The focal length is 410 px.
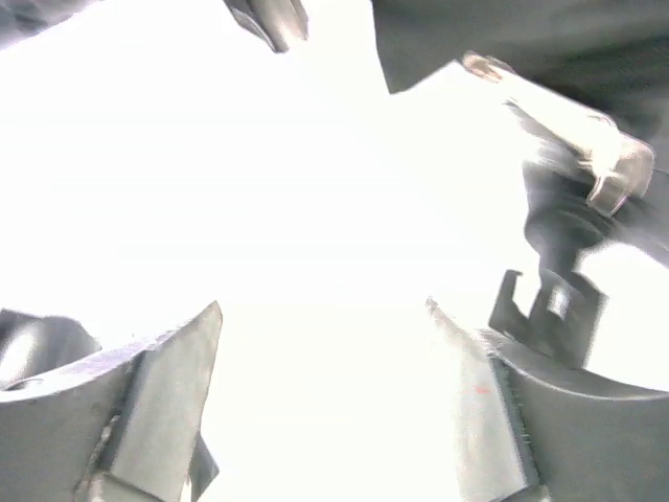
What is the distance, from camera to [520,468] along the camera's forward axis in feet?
0.238

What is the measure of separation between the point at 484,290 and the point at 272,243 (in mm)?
213

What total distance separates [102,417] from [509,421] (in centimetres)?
7.5

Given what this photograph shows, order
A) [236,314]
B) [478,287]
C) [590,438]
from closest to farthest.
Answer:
[590,438] < [478,287] < [236,314]

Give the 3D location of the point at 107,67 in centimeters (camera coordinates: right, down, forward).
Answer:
(-27.8, -22.6, 49.6)

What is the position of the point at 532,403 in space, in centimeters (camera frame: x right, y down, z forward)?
(3.2, 2.5, 6.8)

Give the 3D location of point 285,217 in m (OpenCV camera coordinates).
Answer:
(-0.049, -0.036, 0.404)

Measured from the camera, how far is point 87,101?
0.496 meters

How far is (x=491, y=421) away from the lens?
0.281 ft

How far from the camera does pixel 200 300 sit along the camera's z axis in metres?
0.409

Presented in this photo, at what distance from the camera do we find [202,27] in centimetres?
54.1

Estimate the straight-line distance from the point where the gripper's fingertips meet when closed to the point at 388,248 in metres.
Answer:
0.164

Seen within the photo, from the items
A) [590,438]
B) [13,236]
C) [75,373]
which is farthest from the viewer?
[13,236]

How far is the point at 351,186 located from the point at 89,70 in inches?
14.42

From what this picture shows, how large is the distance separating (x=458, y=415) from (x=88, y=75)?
0.563 m

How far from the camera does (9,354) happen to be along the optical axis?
0.794 ft

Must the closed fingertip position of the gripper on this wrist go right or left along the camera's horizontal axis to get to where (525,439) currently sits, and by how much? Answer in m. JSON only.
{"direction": "right", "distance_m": 0.038}

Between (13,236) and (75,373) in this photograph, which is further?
(13,236)

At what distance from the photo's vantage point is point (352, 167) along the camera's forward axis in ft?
1.259

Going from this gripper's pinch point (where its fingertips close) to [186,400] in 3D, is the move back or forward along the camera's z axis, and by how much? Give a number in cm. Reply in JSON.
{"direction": "back", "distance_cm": 3.6}

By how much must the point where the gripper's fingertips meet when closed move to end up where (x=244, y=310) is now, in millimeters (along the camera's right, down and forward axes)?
(-76, 30, 214)

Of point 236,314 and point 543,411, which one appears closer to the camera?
point 543,411

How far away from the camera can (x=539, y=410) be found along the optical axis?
65mm

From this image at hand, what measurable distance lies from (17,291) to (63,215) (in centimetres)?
11.0

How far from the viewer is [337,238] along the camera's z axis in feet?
1.128

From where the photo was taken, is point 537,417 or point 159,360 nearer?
point 537,417

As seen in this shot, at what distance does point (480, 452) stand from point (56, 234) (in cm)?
58.2
